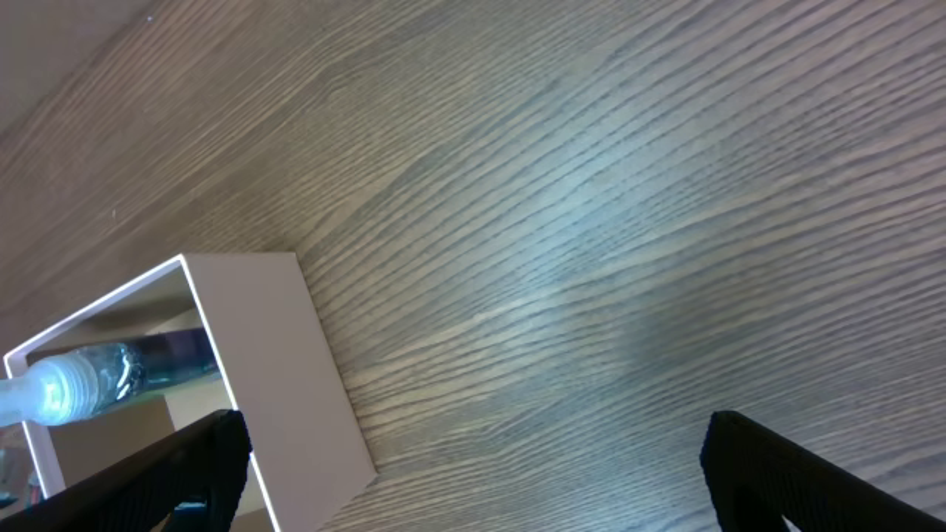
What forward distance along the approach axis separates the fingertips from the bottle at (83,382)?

0.162 m

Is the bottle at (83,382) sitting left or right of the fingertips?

left

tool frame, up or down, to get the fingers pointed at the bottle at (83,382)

down

